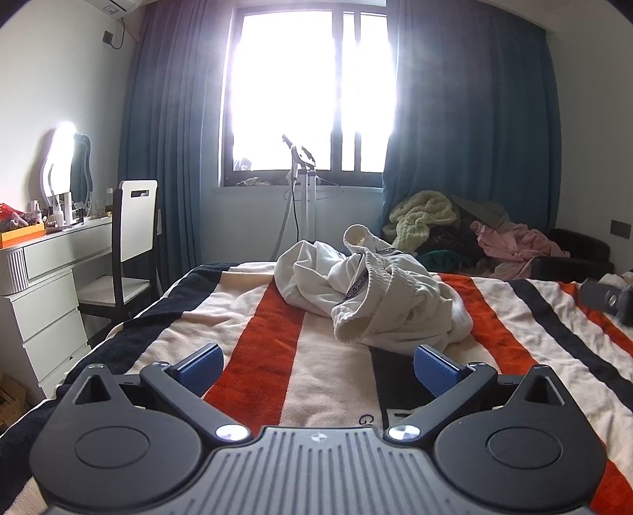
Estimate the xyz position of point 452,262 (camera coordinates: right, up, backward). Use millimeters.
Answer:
(635, 57, -1324)

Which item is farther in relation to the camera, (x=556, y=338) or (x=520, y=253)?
(x=520, y=253)

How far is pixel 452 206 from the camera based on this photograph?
1.547 meters

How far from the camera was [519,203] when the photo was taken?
1.701 meters

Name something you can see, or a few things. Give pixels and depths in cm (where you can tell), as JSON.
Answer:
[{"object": "crumpled white garment", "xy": [376, 293], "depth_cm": 41.8}, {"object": "garment steamer stand", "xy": [303, 190], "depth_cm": 169.7}, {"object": "striped bed cover", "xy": [269, 341], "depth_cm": 44.9}, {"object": "white dresser", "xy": [44, 277]}]

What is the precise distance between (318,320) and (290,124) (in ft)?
5.502

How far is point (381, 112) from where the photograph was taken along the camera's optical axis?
5.647ft

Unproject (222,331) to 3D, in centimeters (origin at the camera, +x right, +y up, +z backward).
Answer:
(-15.6, -9.2, -45.3)

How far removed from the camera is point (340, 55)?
5.341ft

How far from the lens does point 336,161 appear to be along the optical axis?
1859 millimetres

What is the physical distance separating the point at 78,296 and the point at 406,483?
1.600m

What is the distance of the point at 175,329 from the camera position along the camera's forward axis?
429mm

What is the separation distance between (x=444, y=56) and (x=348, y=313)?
6.342 feet

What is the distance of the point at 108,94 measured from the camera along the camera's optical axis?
1.299 m

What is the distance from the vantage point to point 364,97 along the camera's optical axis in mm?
1705

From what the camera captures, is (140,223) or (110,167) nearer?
(140,223)

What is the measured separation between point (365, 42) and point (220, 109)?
1.105m
